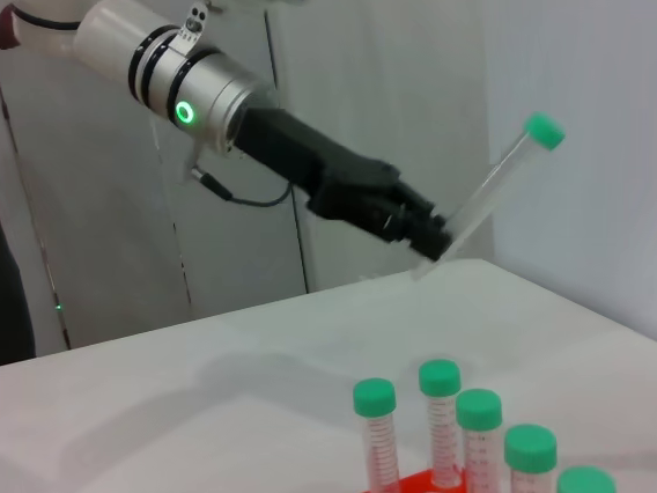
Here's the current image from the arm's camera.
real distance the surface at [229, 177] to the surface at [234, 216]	0.14 m.
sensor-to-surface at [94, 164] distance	2.23 m.
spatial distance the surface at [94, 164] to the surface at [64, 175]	0.10 m.
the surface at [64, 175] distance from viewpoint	2.21 m.
